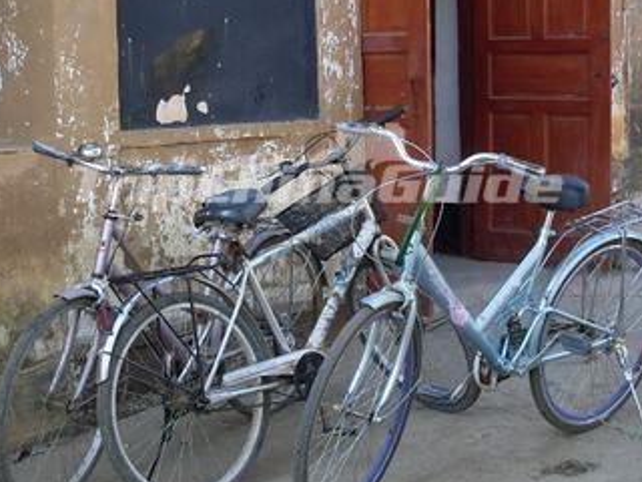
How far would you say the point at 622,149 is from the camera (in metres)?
8.47

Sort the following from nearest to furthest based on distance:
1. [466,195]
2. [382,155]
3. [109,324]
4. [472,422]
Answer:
1. [109,324]
2. [472,422]
3. [382,155]
4. [466,195]

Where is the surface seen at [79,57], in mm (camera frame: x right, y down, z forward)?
(-911, -691, 5181)

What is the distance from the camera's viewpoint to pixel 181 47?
5664 mm

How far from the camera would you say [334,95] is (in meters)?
6.38

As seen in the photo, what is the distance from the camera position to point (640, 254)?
516cm

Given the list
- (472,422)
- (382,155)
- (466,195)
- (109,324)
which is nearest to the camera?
(109,324)

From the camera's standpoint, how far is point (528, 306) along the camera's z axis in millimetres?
4765

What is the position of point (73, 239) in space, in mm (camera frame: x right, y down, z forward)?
(-939, -4, 5244)

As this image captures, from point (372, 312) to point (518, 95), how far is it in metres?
3.88

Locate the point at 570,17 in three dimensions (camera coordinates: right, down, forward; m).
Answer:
(1.36, -1.22, 7.47)

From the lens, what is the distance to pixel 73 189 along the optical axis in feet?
17.2

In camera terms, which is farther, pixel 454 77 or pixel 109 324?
pixel 454 77

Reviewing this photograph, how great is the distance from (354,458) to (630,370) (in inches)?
55.6

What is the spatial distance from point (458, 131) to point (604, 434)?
141 inches

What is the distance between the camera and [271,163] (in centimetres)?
603

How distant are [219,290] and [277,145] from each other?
168cm

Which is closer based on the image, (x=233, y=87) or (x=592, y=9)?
(x=233, y=87)

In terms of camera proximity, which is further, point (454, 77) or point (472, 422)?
point (454, 77)

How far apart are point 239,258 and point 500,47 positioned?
12.1ft

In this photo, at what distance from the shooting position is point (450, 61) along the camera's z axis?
27.2 ft

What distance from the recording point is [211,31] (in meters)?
5.77

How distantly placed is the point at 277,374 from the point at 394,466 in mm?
608
